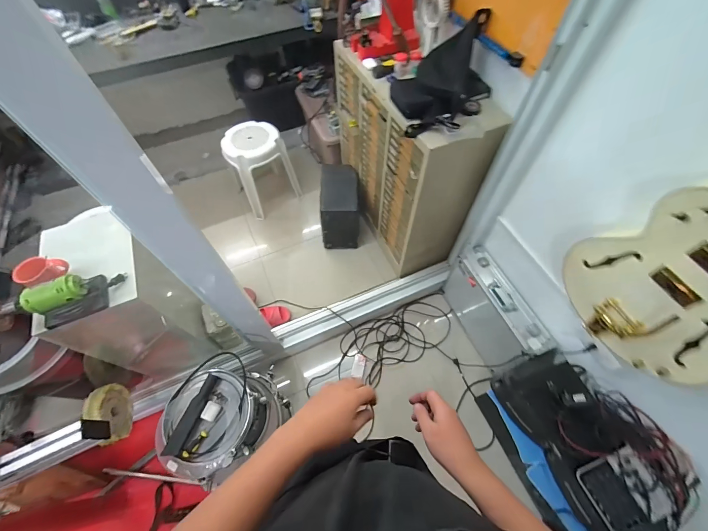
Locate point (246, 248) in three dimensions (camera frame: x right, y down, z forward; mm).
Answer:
(-677, -105, 1915)

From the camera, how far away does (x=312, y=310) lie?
62.98 inches

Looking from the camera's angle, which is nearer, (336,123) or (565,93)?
(565,93)

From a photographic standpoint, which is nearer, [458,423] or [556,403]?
[458,423]

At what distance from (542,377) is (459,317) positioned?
60.0 centimetres

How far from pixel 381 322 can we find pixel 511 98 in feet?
3.723

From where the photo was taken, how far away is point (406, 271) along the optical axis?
165.8cm

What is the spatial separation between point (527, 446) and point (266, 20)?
8.420 ft

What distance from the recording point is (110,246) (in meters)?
0.983

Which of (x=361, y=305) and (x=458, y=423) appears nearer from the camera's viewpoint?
(x=458, y=423)

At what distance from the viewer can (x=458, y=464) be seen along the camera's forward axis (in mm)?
467

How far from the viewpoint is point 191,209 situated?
2225mm

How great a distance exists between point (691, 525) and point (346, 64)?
212.2cm

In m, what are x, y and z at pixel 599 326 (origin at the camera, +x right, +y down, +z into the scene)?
(0.703, 0.174, 0.873)

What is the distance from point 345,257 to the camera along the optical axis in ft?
6.378

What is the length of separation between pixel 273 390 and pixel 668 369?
3.950 feet

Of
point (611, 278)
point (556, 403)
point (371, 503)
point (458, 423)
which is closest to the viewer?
point (371, 503)

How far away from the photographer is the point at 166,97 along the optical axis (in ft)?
6.696

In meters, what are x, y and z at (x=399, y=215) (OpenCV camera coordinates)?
(0.210, -0.228, 1.401)

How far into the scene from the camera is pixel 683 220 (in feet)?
2.034

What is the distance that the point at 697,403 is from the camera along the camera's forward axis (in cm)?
90.5

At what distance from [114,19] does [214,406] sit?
2.119 metres

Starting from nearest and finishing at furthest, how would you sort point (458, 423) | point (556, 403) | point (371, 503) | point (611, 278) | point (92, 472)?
point (371, 503), point (458, 423), point (611, 278), point (556, 403), point (92, 472)
